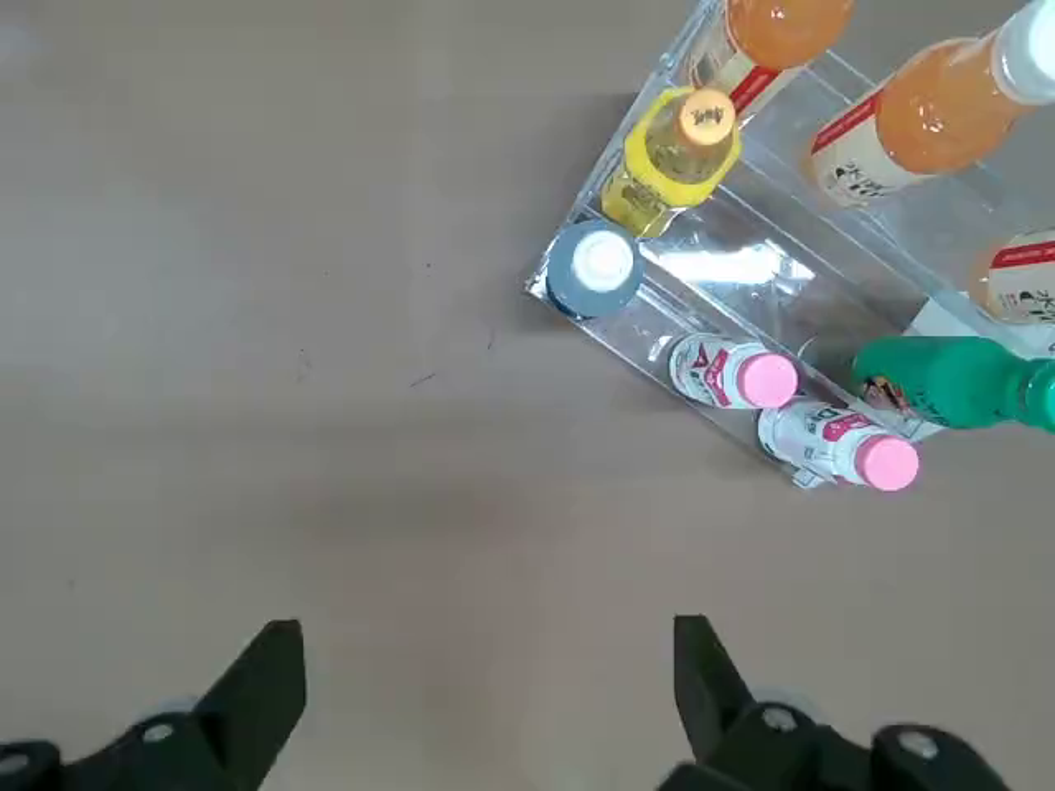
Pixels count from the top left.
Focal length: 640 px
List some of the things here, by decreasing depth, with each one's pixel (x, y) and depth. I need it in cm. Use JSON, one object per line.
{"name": "clear plastic tray", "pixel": [764, 257], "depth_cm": 57.0}
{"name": "white bottle pink cap", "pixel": [886, 462], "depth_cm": 45.6}
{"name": "white bottle pink cap", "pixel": [768, 379], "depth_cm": 44.9}
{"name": "blue bottle white cap", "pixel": [594, 267], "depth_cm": 42.2}
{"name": "green bottle", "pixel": [960, 381], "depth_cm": 42.1}
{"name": "orange juice bottle", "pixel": [1014, 280], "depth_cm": 40.7}
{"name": "yellow bottle", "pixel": [679, 150], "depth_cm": 34.4}
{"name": "orange juice bottle", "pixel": [749, 50], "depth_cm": 33.6}
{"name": "orange juice bottle", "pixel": [955, 102], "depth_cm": 29.5}

